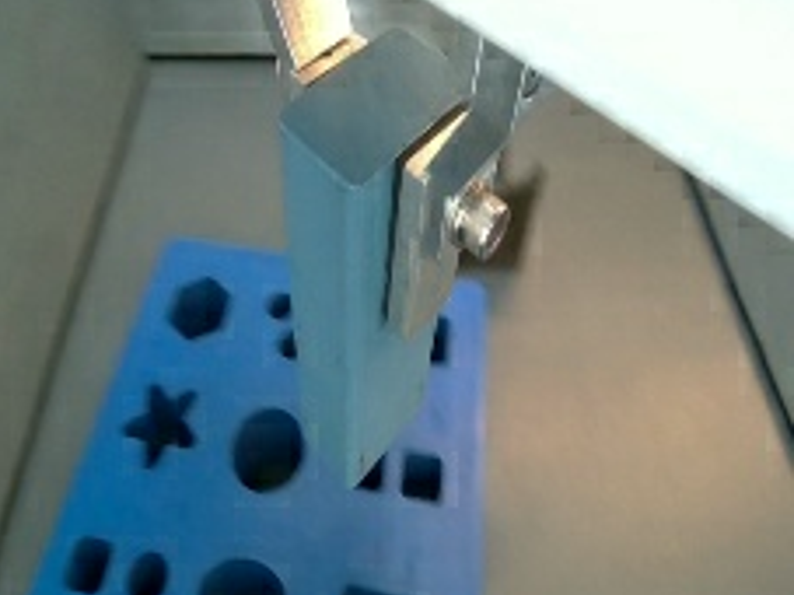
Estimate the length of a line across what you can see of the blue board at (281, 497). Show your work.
Physical span ≈ 22.5 cm
Edges: (87, 451), (482, 545)
Span in the image = sqrt((482 - 87)^2 + (545 - 451)^2) = 406 px
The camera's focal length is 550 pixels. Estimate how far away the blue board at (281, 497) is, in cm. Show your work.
Depth = focal length * physical span / span in the image = 550 * 22.5 / 406 = 30.5 cm
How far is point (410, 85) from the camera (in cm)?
13.4
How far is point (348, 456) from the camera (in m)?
0.188
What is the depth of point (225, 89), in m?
0.567
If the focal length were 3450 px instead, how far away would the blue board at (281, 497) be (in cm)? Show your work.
Depth = focal length * physical span / span in the image = 3450 * 22.5 / 406 = 191.2 cm
